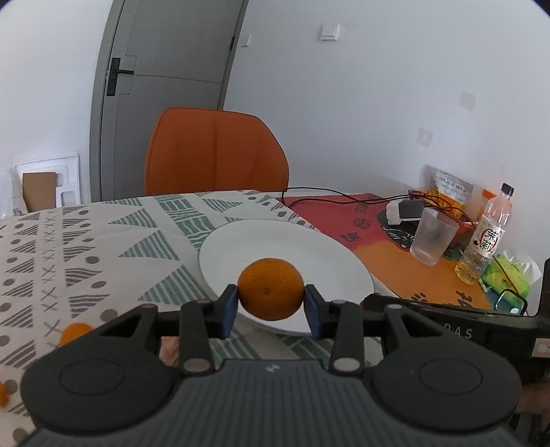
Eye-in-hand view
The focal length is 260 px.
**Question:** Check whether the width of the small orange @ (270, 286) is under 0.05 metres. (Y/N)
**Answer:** Y

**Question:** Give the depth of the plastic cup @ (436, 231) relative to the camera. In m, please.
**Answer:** Approximately 0.423 metres

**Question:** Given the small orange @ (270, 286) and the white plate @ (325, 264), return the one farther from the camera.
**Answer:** The white plate

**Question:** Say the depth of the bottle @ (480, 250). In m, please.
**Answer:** Approximately 0.394 metres

